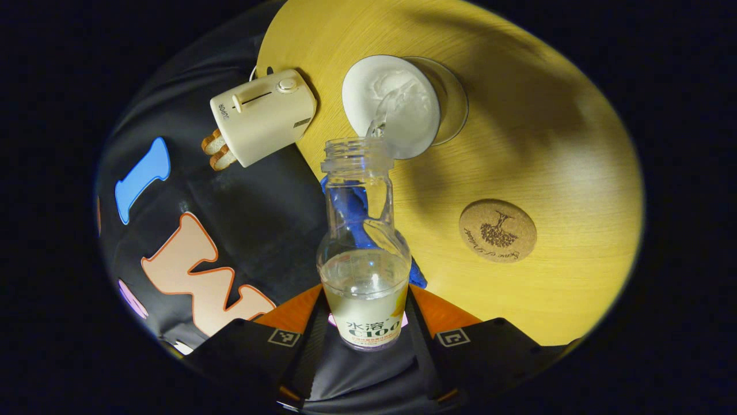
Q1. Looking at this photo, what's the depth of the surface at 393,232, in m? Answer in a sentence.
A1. The surface at 393,232 appears at a camera distance of 0.100 m.

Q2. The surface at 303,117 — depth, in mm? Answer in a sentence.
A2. The z-distance from the camera to the surface at 303,117 is 240 mm.

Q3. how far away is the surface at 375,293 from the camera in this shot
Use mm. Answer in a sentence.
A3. The surface at 375,293 appears at a camera distance of 89 mm.

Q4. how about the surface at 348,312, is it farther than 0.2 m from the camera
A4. No.

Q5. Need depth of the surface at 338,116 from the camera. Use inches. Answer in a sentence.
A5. The surface at 338,116 lies at roughly 9.5 in from the camera.

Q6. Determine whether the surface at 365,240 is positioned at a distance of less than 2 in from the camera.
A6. No.

